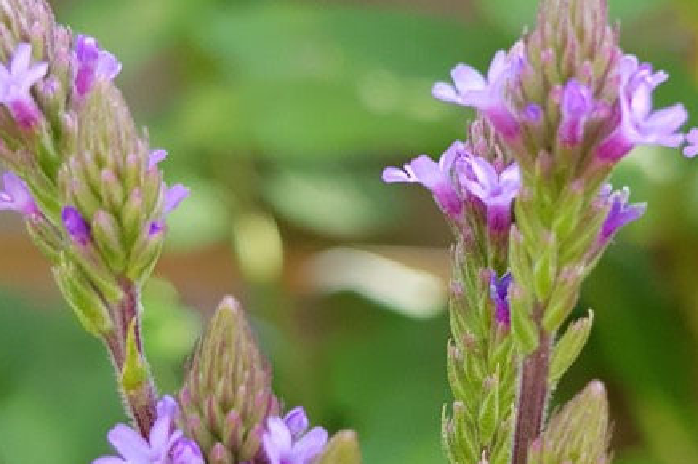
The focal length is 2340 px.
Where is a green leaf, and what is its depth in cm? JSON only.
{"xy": [327, 79], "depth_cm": 27.4}
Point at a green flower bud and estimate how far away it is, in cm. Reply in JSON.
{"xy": [231, 410], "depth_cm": 12.7}
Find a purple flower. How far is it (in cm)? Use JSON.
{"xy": [156, 455], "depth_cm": 12.7}
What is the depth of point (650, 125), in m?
0.128
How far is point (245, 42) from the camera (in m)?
0.280
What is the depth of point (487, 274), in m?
0.133
